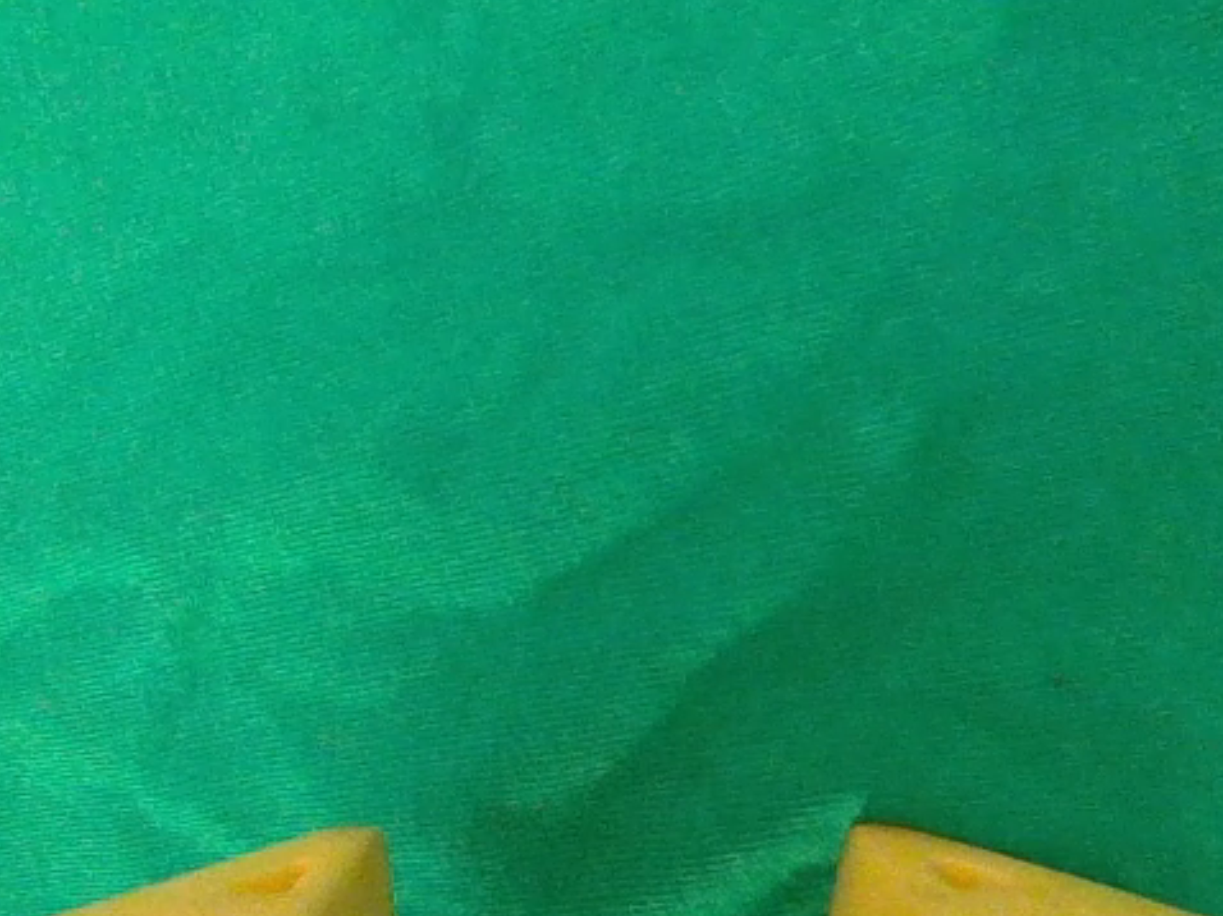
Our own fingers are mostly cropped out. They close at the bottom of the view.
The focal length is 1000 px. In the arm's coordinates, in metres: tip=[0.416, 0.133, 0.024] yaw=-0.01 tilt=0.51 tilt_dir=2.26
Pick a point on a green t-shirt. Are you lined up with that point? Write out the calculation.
Green t-shirt: pixel (605, 275)
Where the gripper would land: (629, 857)
Offset right in the picture ≈ -0.002 m
Offset up in the picture ≈ 0.055 m
Picture right, in the arm's axes = (cos(yaw), sin(yaw)) = (cos(-0.01), sin(-0.01)) = (1.000, -0.010)
Picture up, in the arm's axes = (-sin(yaw), cos(yaw)) = (0.010, 1.000)
Move = offset right * picture right + offset up * picture up = -0.002 * (1.000, -0.010) + 0.055 * (0.010, 1.000) = (-0.001, 0.055) m
Target = tip + move = (0.416, 0.133) + (-0.001, 0.055) = (0.415, 0.188) m
Distance to move = sqrt((-0.001)^2 + 0.055^2) = 0.055 m
Lined up (within 0.02 m)? 0.055 >= 0.02, so no
